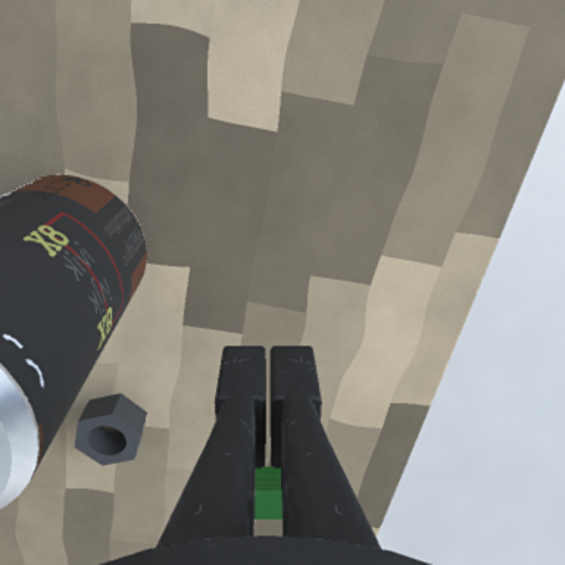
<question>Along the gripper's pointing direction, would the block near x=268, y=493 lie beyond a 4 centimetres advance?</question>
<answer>yes</answer>
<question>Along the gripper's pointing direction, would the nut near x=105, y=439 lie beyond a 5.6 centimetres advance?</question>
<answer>yes</answer>
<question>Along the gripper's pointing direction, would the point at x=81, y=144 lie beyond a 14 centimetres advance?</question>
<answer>no</answer>
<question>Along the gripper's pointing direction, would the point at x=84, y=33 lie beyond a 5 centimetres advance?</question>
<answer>yes</answer>
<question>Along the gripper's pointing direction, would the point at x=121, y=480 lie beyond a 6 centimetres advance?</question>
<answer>yes</answer>
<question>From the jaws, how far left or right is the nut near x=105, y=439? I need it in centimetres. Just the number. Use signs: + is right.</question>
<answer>-9</answer>
